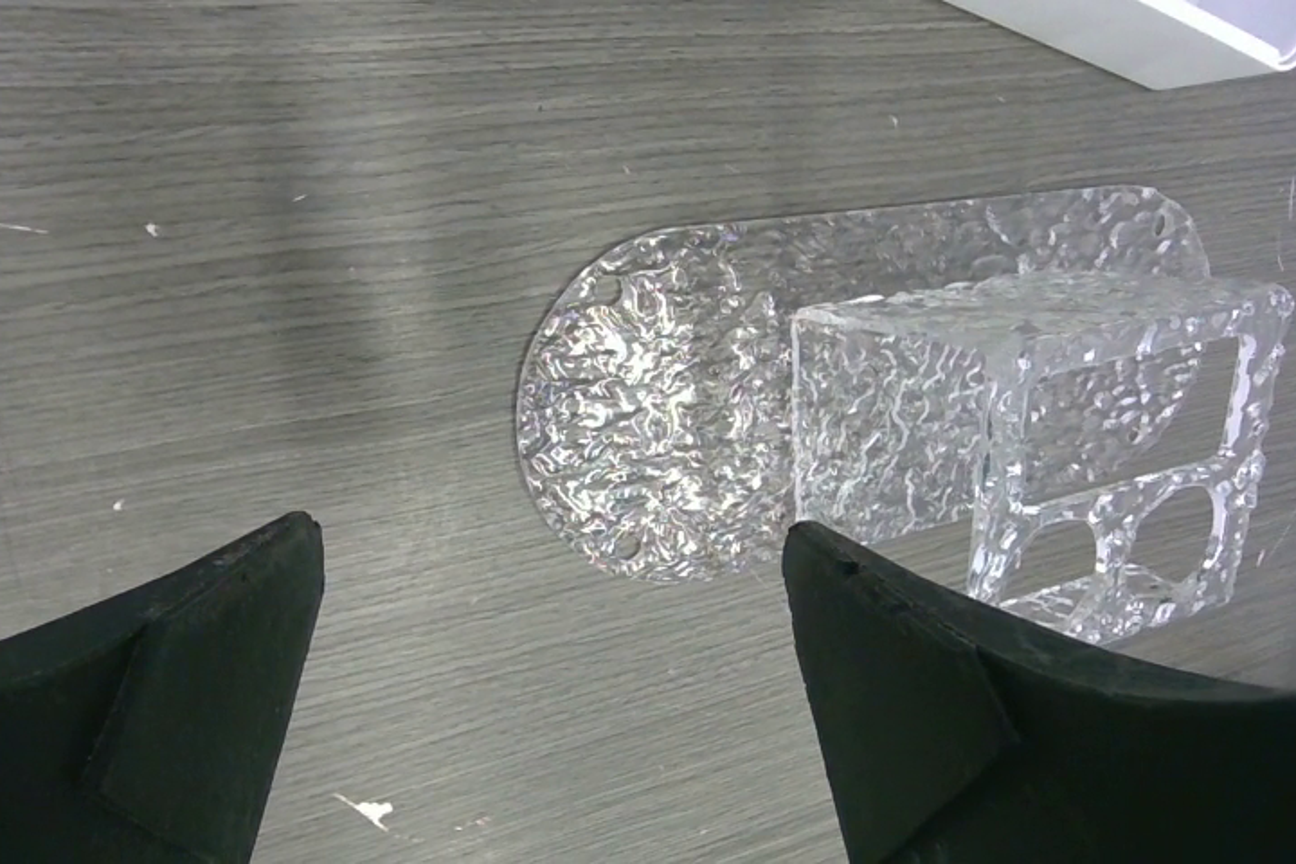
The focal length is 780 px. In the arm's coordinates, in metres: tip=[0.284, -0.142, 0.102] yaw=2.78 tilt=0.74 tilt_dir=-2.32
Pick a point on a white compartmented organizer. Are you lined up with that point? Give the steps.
White compartmented organizer: pixel (1170, 44)
Spot straight below the gripper: (455, 439)
Error right in the image: about 0.223 m
Error up in the image: about 0.121 m
Image right, in the arm's axes = (cos(yaw), sin(yaw)) = (cos(2.78), sin(2.78)) = (-0.935, 0.354)
Image up, in the arm's axes = (-sin(yaw), cos(yaw)) = (-0.354, -0.935)
Move = error right * image right + error up * image up = 0.223 * (-0.935, 0.354) + 0.121 * (-0.354, -0.935) = (-0.251, -0.034) m
Target = tip + move = (0.284, -0.142) + (-0.251, -0.034) = (0.033, -0.176) m
Distance to move = sqrt((-0.251)^2 + (-0.034)^2) = 0.253 m
Lined up (within 0.02 m)? 0.253 >= 0.02, so no
